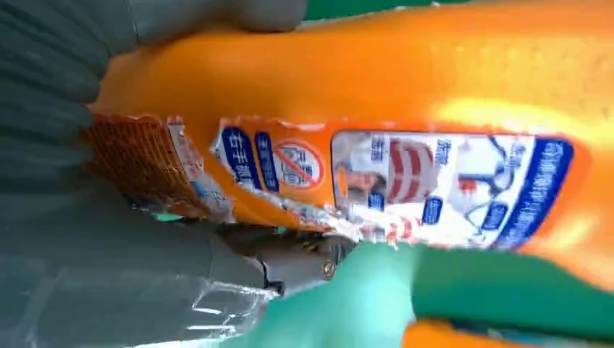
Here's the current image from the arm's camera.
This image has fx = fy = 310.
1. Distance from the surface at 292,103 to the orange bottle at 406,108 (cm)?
About 3.0 cm.
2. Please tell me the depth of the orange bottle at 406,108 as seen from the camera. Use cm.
About 7.9 cm.
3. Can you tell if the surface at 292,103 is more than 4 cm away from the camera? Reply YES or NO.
YES.
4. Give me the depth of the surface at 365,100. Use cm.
About 8.1 cm.
